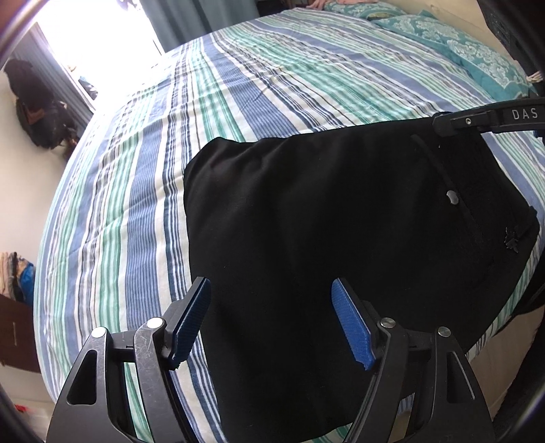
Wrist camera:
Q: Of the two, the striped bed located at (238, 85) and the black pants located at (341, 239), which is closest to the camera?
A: The black pants.
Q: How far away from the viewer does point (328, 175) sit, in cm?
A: 14.3cm.
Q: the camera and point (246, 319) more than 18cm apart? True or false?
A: False.
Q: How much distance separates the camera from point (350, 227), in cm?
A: 13.1cm.
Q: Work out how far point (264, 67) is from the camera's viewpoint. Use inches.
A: 15.7in.
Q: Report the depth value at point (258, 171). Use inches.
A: 6.3in.
